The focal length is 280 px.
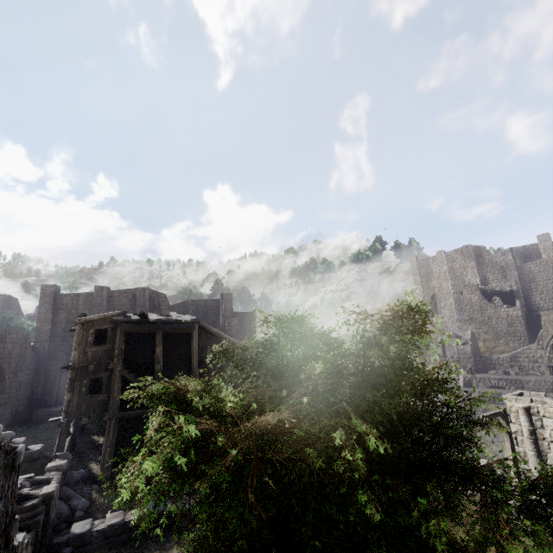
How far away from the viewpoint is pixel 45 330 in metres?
28.4

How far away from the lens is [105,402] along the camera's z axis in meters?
16.1

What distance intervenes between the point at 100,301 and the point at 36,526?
24273 mm

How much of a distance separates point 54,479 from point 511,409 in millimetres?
20493

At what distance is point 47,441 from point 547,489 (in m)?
28.6

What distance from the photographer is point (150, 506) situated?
466 inches

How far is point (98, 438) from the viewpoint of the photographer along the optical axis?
20984mm

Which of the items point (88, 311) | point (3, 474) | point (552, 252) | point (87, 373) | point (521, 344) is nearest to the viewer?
point (3, 474)

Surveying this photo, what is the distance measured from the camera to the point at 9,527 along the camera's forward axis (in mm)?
7203

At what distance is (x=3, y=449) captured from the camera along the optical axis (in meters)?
6.57

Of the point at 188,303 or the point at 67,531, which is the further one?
the point at 188,303

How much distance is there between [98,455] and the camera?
716 inches

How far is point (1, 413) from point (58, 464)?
15.5 metres

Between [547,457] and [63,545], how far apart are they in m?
20.0

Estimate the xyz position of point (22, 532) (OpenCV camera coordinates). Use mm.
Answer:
(-8434, 8491, 9164)

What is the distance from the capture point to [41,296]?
29.0 m

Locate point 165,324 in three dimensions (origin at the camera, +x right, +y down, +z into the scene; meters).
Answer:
(-7.41, 3.20, 18.45)

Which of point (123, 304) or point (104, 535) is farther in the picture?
point (123, 304)

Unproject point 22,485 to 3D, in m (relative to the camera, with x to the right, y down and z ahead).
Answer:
(-9.57, 7.85, 10.40)

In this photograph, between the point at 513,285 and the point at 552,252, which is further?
the point at 552,252

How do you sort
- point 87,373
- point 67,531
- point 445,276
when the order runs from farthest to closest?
point 445,276
point 87,373
point 67,531

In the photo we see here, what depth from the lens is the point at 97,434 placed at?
856 inches

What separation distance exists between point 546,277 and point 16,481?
59035mm
